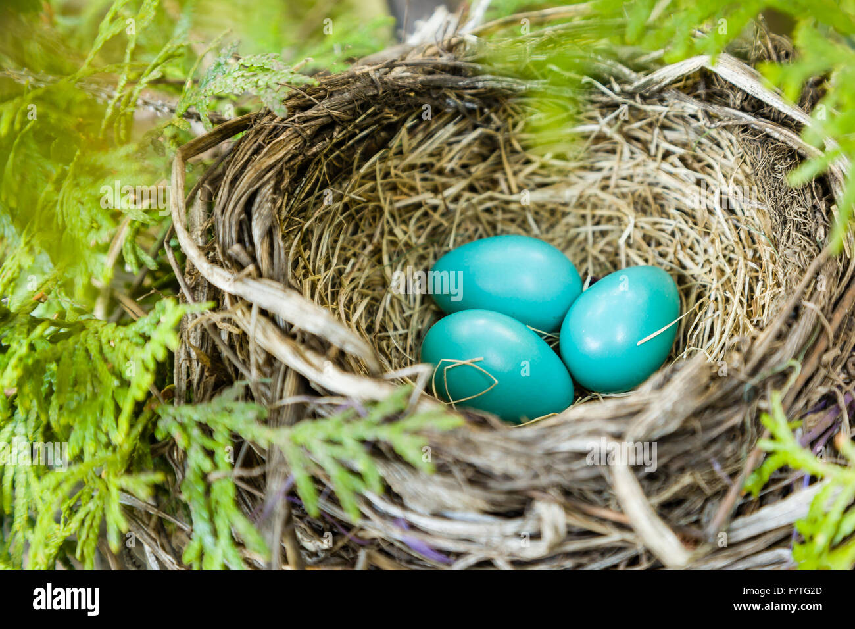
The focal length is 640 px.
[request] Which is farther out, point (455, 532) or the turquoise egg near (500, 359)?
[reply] The turquoise egg near (500, 359) is the more distant one.
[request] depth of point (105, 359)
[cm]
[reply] It's 9.3 cm away.
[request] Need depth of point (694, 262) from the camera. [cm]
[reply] About 12.8 cm.
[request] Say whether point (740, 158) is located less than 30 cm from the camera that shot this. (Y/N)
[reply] Y
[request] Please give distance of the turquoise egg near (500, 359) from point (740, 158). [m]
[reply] The distance is about 0.058 m.
